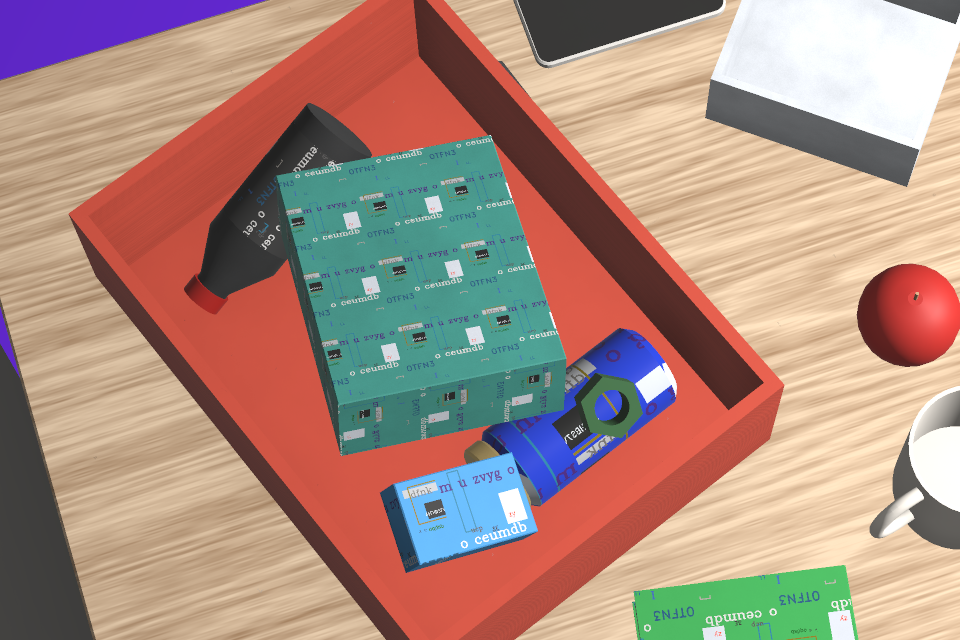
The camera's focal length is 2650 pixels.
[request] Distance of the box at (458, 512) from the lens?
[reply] about 1.75 m
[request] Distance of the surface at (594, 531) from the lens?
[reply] about 1.73 m
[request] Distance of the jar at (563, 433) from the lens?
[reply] about 1.81 m
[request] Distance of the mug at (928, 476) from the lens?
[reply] about 1.85 m
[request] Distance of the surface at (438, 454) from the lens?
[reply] about 1.87 m
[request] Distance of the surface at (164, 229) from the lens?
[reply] about 1.91 m
